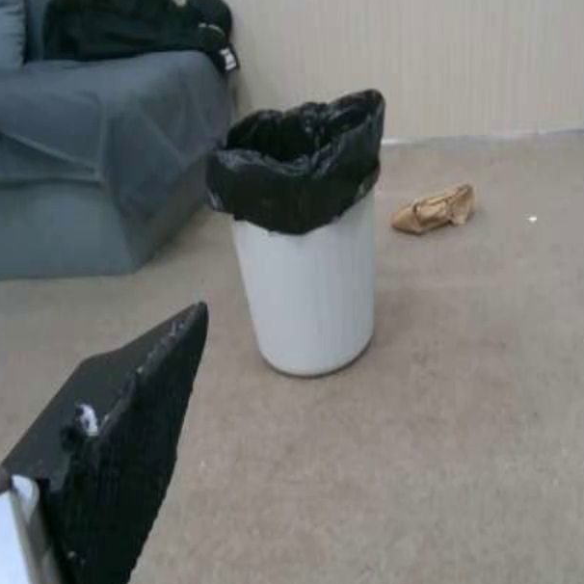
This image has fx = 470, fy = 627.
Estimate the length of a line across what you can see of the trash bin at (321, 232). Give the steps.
Real size ≈ 20.0 cm
Opposite edges: (232, 228), (374, 235)
Apparent size = √((374 - 232)² + (235 - 228)²) = 142 px
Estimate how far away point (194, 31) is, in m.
1.37
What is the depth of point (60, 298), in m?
0.98
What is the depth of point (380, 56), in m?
1.51
